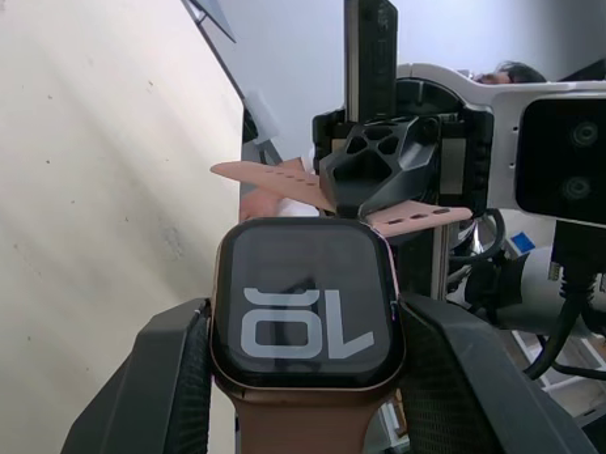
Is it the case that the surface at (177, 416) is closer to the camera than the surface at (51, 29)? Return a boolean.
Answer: True
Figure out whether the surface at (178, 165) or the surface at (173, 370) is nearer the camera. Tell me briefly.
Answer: Looks like the surface at (173, 370).
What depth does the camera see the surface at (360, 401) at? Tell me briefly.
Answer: Looks like 86 mm.
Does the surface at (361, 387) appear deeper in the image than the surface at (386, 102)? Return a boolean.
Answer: False
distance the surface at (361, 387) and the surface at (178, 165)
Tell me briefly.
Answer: My estimate is 285 mm.
